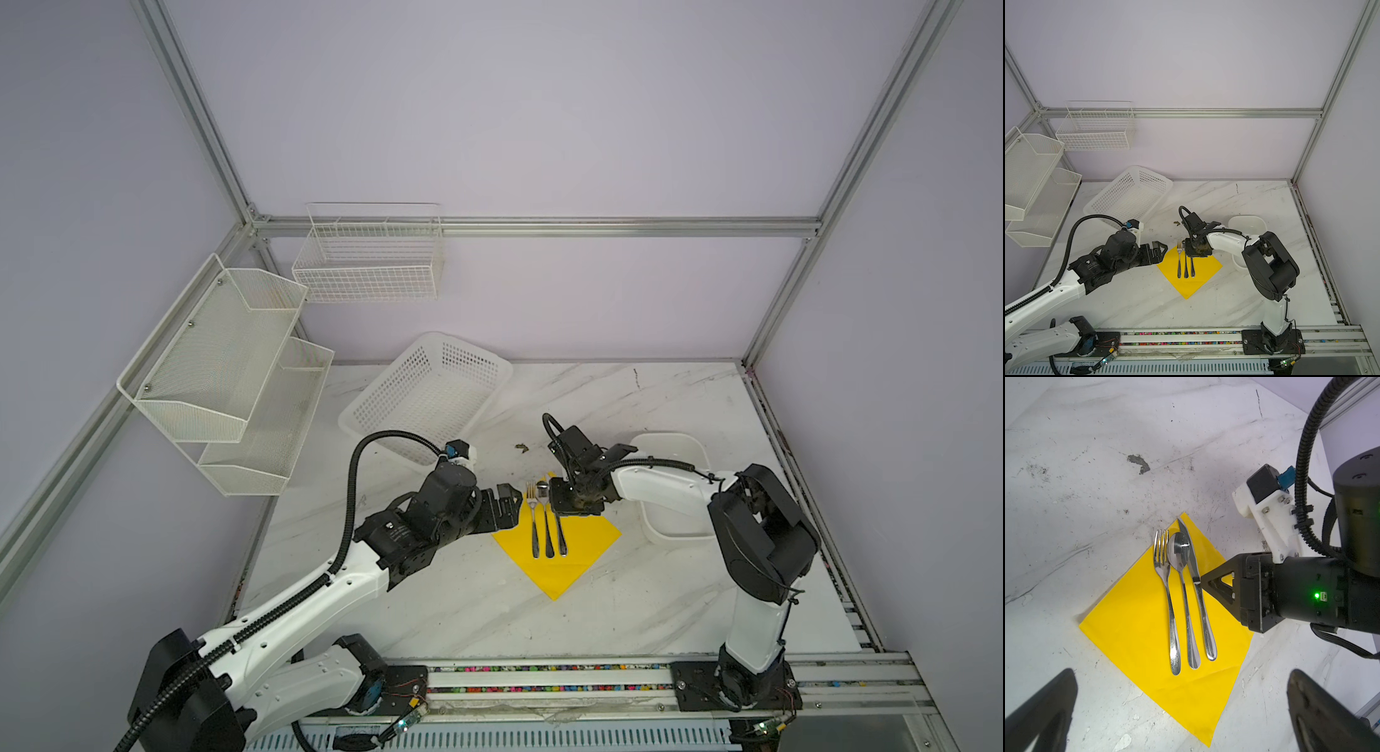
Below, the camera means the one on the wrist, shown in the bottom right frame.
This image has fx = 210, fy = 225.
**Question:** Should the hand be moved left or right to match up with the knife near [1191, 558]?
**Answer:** right

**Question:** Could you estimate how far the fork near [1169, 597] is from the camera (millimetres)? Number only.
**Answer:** 267

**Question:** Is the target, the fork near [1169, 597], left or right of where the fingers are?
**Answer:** left

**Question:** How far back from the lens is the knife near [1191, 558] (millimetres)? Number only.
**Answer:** 293

